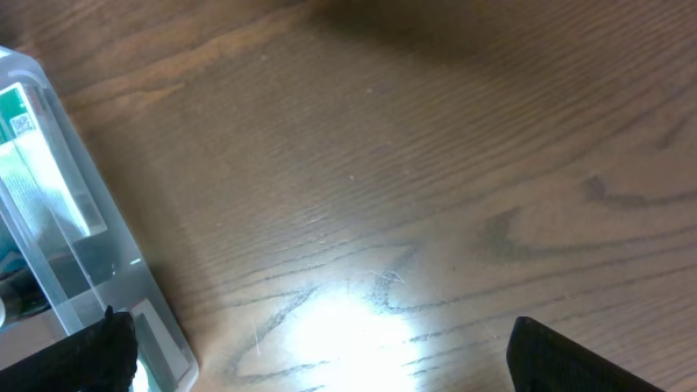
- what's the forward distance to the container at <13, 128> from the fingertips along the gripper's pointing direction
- 0.194 meters.
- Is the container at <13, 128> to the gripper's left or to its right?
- Left.
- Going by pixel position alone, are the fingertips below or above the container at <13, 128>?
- Below.
